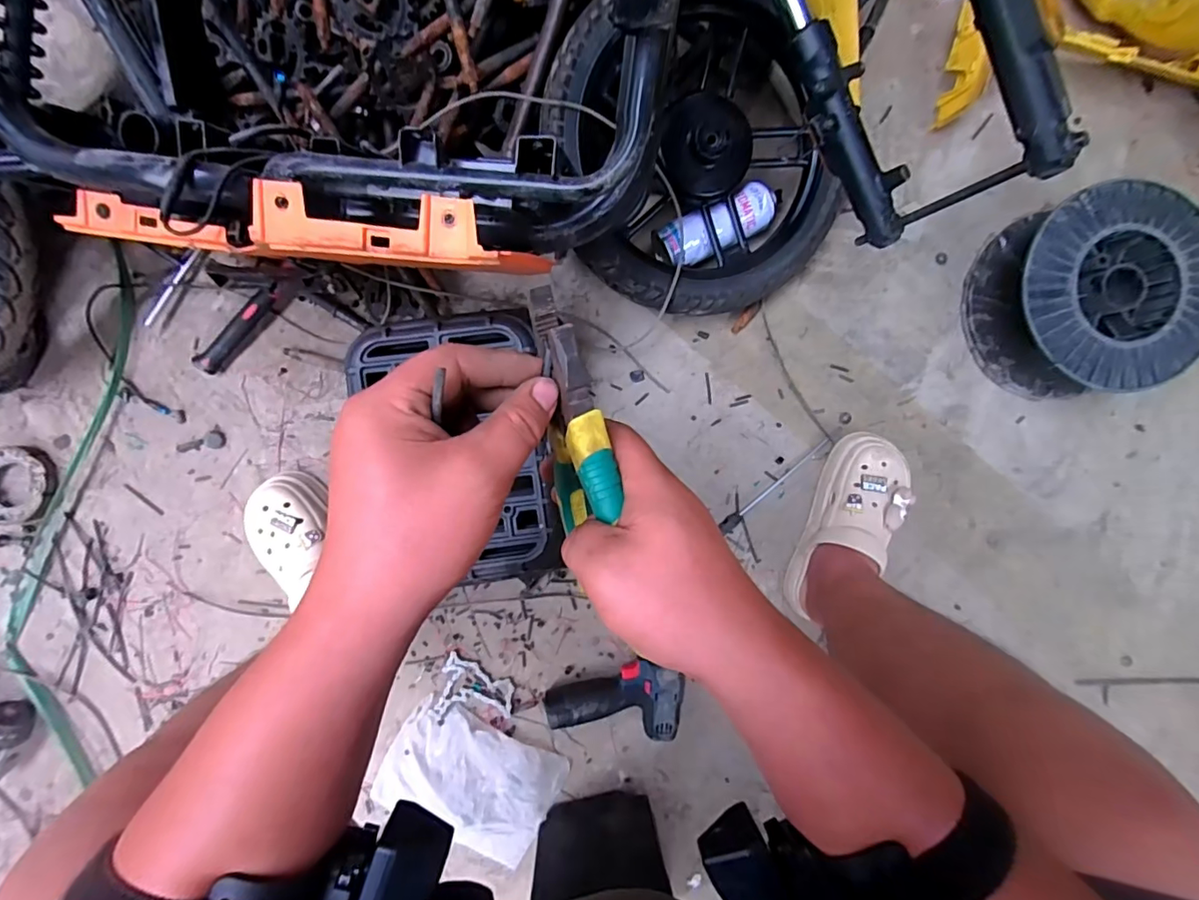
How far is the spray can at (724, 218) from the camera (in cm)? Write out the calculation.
Edge pixels: (657, 256), (777, 196)
Actual size across the view ≈ 18.1 cm
Apparent size = √((777 − 657)² + (256 − 196)²) = 134 px
Focal length ≈ 520 px
Depth = focal length × actual size ÷ apparent size = 520 × 18.1 ÷ 134 = 70.2 cm
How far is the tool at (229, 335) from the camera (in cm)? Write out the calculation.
Edge pixels: (277, 286), (199, 370)
Actual size across the view ≈ 15.7 cm
Apparent size = √((277 − 199)² + (370 − 286)²) = 115 px
Depth = focal length × actual size ÷ apparent size = 520 × 15.7 ÷ 115 = 71.0 cm
